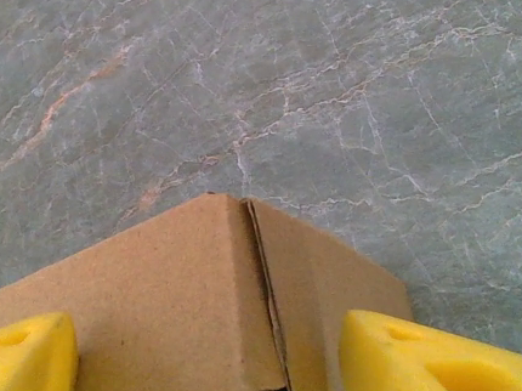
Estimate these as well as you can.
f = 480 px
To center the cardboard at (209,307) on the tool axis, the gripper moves 0.000 metres right and 0.010 metres up.
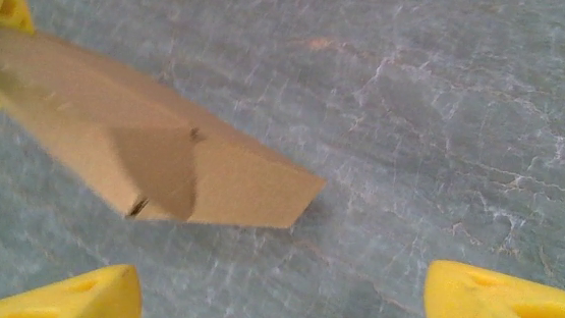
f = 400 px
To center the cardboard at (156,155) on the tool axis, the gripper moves 0.046 metres left and 0.000 metres up.
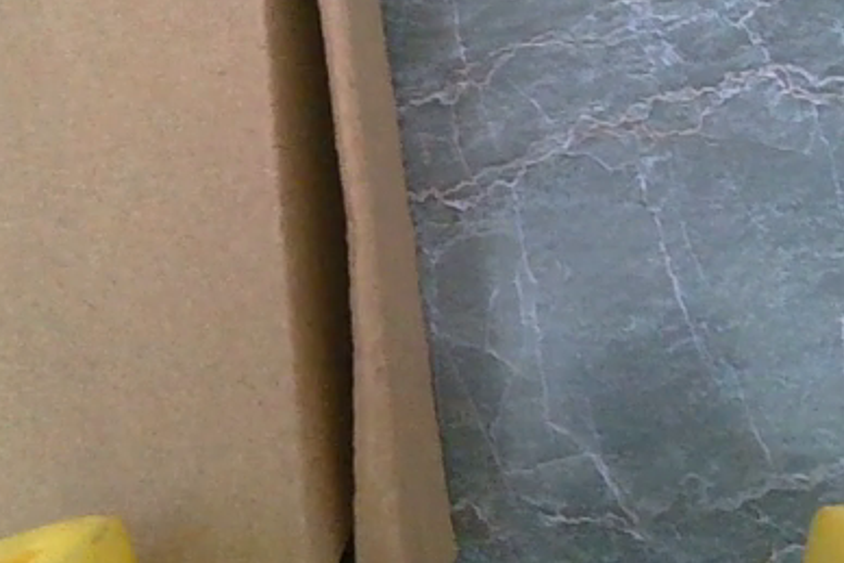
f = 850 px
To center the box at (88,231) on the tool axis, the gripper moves 0.050 metres left and 0.023 metres up.
